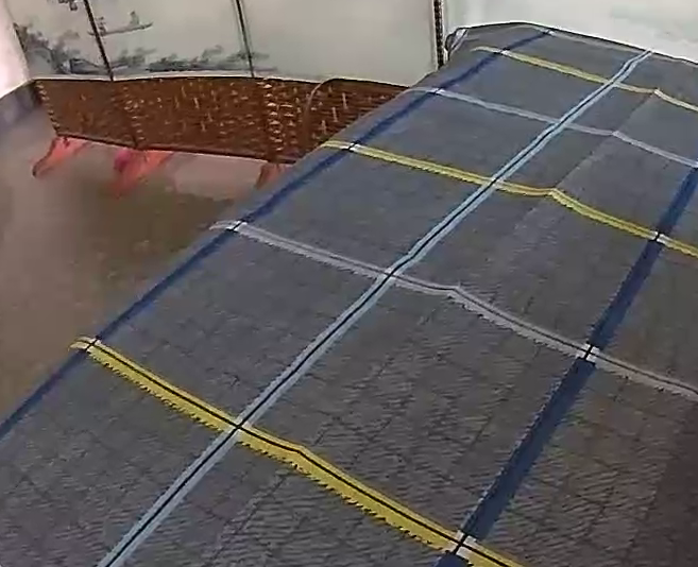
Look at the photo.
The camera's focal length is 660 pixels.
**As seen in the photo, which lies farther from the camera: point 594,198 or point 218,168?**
point 218,168

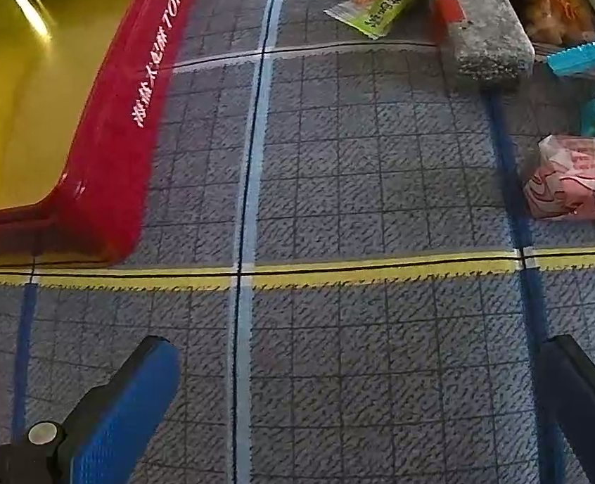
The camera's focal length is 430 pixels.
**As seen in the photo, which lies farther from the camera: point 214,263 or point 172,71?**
point 172,71

